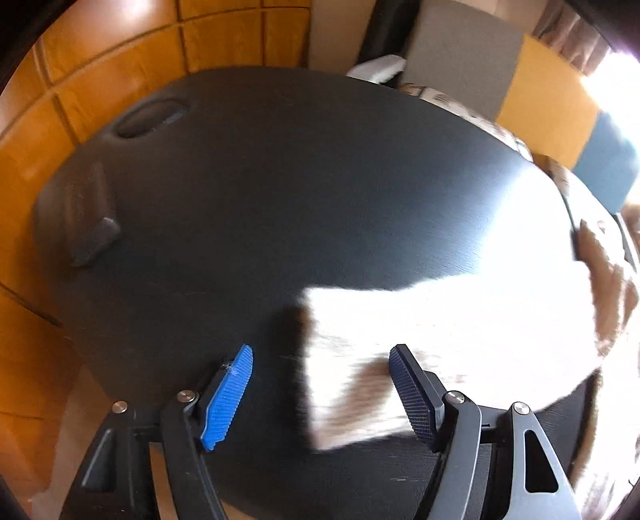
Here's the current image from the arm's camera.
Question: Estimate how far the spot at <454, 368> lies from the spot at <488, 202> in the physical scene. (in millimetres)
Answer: approx. 181 mm

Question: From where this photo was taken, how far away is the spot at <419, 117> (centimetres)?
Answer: approx. 27.6 cm

